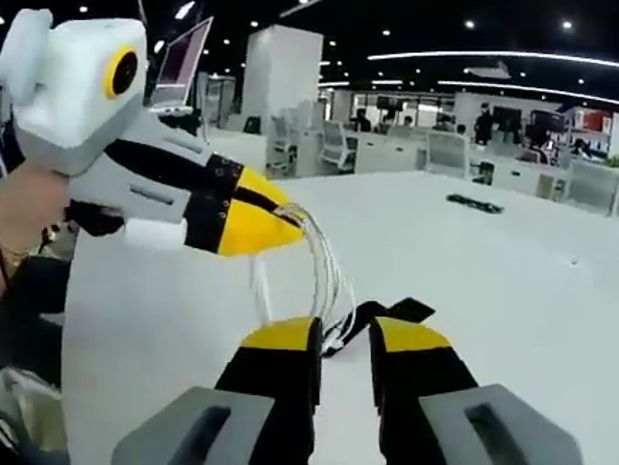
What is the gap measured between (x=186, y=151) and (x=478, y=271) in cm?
37.2

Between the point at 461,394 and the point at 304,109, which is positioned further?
the point at 304,109

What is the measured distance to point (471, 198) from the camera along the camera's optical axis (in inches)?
29.25

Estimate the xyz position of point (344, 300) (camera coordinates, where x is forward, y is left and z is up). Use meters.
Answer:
(0.303, -0.034, -0.070)

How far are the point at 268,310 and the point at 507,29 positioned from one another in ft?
15.401

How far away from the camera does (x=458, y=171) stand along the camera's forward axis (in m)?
2.241

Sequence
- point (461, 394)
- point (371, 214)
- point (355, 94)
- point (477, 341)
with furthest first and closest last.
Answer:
1. point (355, 94)
2. point (371, 214)
3. point (477, 341)
4. point (461, 394)

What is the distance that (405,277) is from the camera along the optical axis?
0.348 m

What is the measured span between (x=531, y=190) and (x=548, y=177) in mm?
183

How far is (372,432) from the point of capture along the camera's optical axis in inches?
6.24

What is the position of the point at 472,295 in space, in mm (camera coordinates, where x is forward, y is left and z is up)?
(309, -186, -80)

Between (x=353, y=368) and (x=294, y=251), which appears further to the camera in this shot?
(x=294, y=251)

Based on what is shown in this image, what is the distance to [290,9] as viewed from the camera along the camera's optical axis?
11.656 ft

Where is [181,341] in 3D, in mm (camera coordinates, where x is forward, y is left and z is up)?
(223, 106, -92)

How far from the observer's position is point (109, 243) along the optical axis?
362 mm

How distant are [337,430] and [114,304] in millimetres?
227

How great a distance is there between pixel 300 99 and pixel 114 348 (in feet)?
15.862

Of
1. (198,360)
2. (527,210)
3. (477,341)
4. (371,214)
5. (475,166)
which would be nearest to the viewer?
(198,360)

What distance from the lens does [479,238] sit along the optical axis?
1.534ft

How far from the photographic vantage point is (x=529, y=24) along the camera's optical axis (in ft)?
8.010

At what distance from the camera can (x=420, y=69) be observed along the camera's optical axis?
4.491m

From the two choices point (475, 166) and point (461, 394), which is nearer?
point (461, 394)

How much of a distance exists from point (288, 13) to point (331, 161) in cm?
254.8
